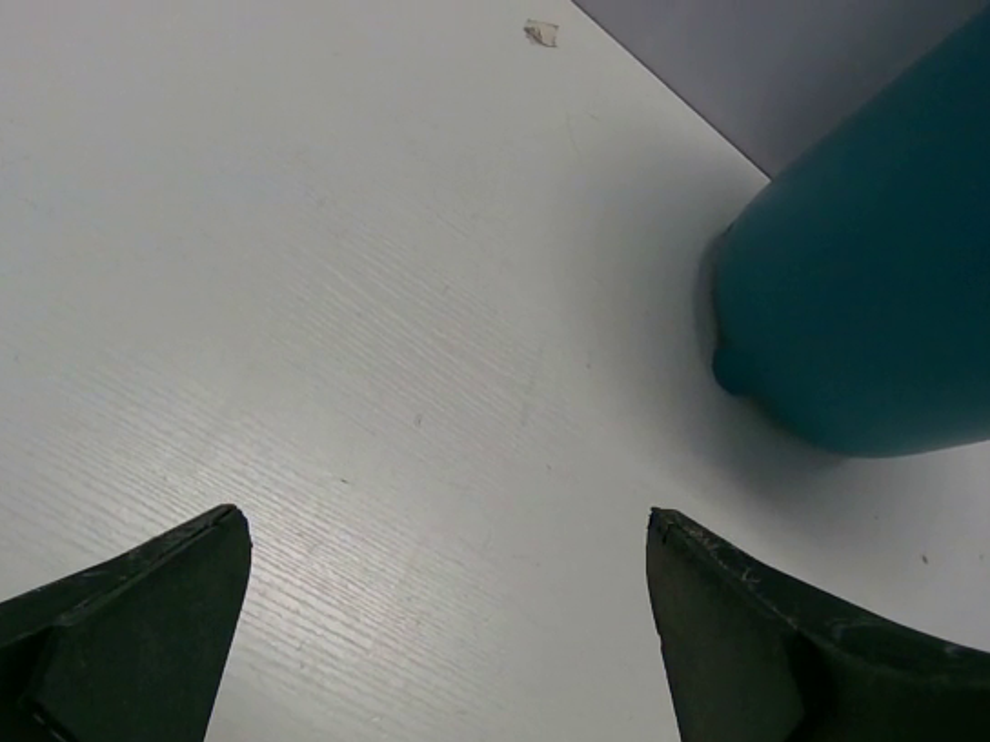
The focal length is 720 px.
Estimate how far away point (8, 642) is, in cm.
7.7
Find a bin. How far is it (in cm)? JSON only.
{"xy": [903, 273], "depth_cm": 34.6}
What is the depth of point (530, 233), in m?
0.434
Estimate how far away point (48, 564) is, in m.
0.277
